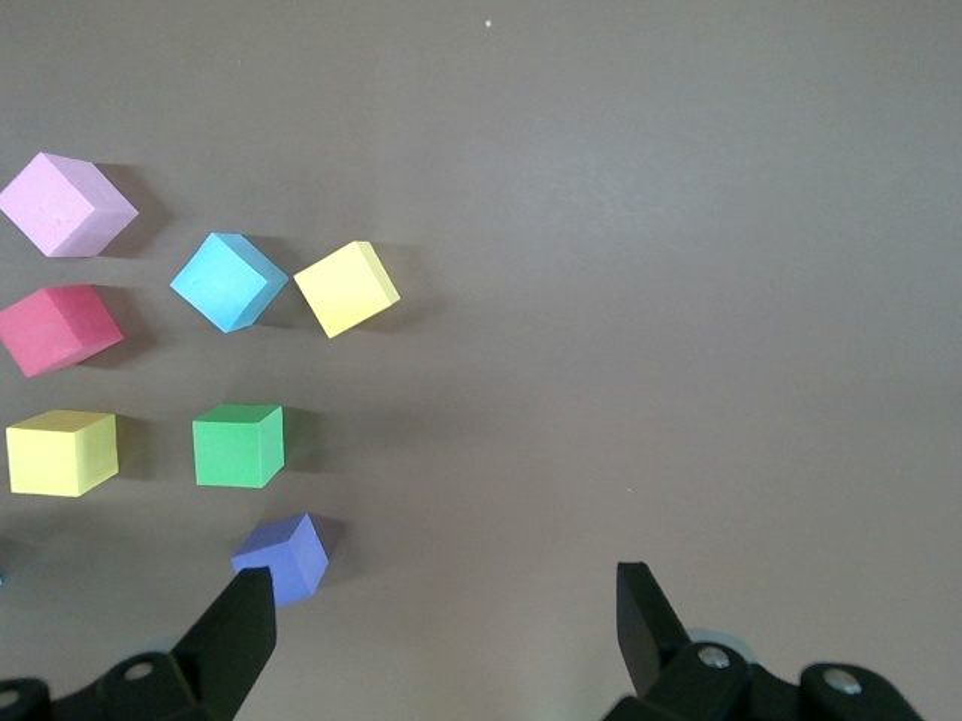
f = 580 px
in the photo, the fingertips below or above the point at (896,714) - above
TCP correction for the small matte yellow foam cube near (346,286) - 101 mm to the left; 86 mm up
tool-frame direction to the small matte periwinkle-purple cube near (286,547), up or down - down
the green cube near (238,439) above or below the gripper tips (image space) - above
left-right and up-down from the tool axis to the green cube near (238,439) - 204 mm to the left; 48 mm down
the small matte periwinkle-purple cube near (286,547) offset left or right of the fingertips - 169 mm to the left
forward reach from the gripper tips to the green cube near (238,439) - 348 mm
